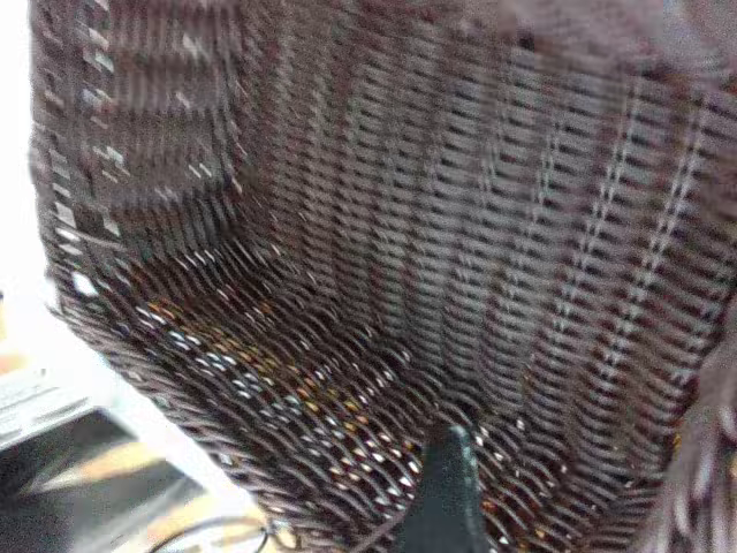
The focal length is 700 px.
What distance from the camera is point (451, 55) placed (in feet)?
0.917

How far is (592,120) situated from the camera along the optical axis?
0.250 metres

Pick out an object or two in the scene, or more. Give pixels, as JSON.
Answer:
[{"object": "black weave", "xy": [380, 266]}]

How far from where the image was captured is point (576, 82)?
0.250 meters
